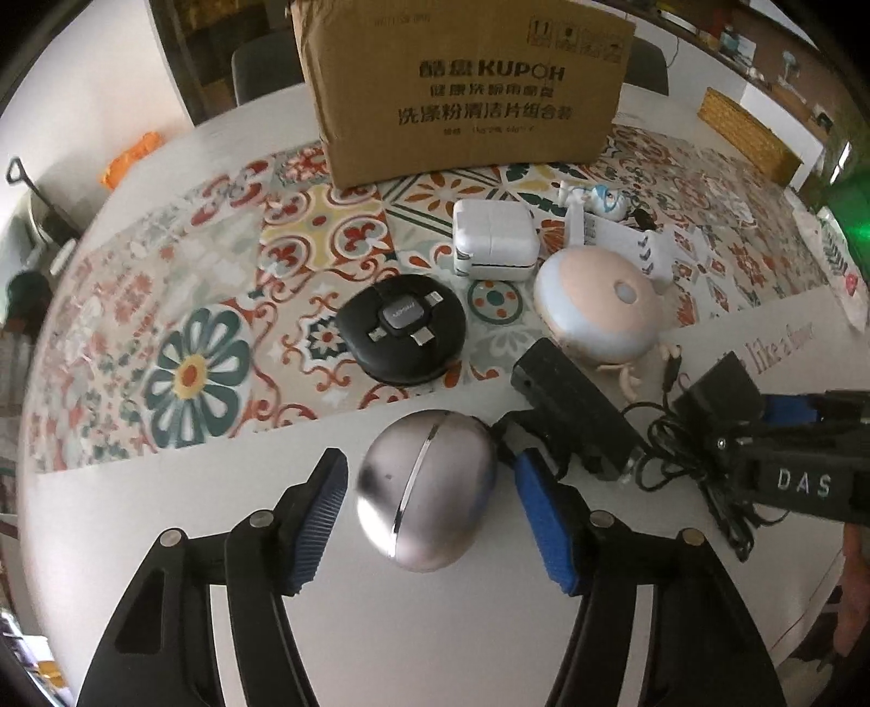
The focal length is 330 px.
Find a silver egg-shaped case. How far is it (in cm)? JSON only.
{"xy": [427, 490], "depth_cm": 9.9}
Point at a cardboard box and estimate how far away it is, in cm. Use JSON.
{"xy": [463, 93], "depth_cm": 16.5}
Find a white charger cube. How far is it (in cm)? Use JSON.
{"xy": [492, 240], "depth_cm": 15.4}
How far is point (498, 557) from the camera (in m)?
0.123
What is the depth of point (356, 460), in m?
0.141
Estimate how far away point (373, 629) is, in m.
0.110
